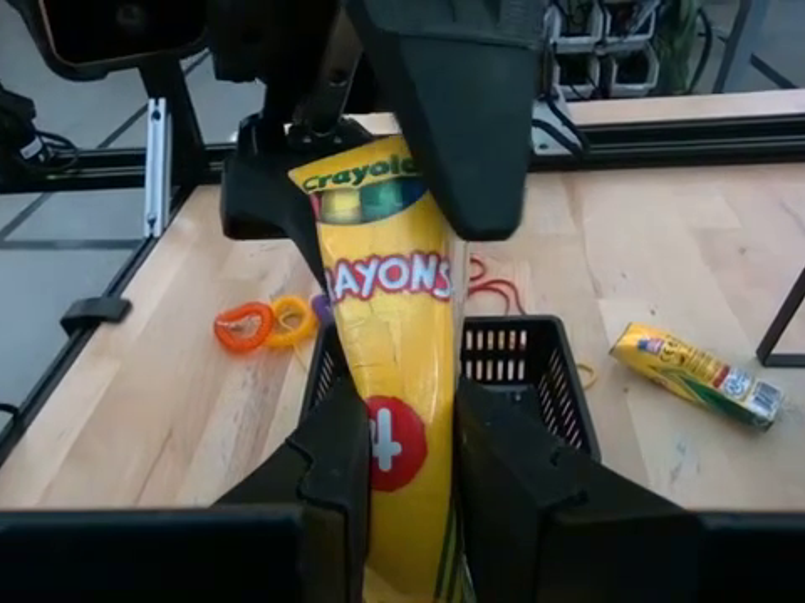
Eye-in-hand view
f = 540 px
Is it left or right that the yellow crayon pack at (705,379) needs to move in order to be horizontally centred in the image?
left
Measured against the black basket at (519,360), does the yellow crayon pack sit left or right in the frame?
right
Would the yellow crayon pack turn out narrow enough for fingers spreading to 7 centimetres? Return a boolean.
true
